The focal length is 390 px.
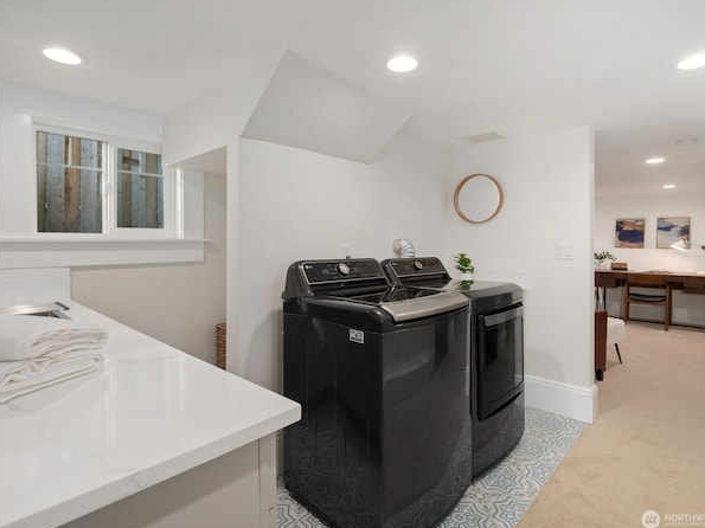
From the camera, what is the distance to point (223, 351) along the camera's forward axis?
2.76 metres

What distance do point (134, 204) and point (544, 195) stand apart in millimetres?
2854

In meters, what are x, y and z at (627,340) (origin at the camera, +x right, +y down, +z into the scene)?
(3.44, 0.96, 4.82)

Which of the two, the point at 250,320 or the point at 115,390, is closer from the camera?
the point at 115,390

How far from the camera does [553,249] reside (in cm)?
276

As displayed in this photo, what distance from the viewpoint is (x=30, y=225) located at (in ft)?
6.93

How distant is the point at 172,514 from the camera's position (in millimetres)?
700

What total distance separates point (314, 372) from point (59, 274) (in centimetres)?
160

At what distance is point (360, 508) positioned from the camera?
1.52 meters

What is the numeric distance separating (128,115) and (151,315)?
1278 mm

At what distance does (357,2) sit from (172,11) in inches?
26.1

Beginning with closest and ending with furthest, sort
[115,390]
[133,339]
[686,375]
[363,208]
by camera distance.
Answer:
[115,390] < [133,339] < [363,208] < [686,375]

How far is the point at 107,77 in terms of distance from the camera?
1936mm

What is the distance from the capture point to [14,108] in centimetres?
202

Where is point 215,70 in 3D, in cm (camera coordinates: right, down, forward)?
(-66, -93, 184)

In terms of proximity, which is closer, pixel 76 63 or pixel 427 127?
pixel 76 63

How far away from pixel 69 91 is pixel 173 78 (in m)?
0.68

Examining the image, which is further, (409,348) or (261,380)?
(261,380)

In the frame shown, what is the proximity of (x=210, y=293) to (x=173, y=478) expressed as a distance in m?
2.24

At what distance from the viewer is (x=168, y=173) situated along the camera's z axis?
2645 mm

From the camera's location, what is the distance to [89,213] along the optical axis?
2.40 m

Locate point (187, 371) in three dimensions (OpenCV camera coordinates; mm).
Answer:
(-453, 295, 1071)

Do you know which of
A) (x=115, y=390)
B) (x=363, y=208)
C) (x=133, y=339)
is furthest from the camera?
(x=363, y=208)
